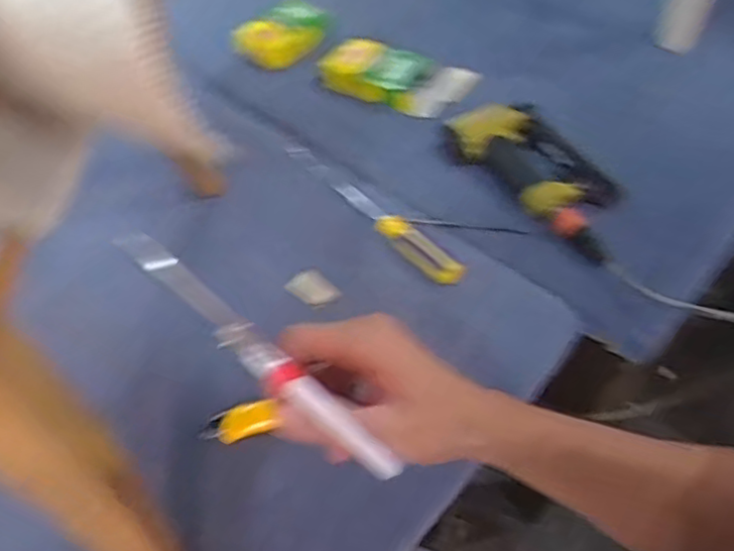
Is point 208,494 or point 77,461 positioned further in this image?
point 208,494

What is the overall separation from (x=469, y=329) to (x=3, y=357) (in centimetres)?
53.4

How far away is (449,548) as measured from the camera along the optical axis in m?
1.238

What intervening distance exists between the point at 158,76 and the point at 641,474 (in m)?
0.376

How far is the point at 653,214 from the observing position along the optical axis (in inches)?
31.50

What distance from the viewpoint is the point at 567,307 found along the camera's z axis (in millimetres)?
736

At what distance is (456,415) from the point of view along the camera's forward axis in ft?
1.267

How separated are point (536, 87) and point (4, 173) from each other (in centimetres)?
82.8

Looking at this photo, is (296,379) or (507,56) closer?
(296,379)

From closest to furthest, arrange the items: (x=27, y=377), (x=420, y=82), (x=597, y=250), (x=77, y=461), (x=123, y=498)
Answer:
(x=27, y=377), (x=77, y=461), (x=123, y=498), (x=597, y=250), (x=420, y=82)

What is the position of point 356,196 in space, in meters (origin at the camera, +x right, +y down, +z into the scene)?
(-0.013, -0.099, 0.846)

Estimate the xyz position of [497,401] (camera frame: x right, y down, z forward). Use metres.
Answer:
(0.080, 0.077, 0.415)

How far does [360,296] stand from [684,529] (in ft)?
1.359

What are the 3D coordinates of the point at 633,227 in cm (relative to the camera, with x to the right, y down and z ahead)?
(30.2, -5.4, 76.5)

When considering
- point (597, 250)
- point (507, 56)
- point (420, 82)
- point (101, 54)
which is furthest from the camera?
point (507, 56)

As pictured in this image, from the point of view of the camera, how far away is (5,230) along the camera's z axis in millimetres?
305

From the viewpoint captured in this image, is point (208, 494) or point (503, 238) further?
point (503, 238)

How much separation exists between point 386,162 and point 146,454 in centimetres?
44.8

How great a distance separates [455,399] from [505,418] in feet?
0.126

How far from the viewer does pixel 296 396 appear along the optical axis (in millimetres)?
341

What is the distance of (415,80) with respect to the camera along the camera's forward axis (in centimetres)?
90.0

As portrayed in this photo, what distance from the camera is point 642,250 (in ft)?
2.431

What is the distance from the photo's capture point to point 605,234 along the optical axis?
747 mm
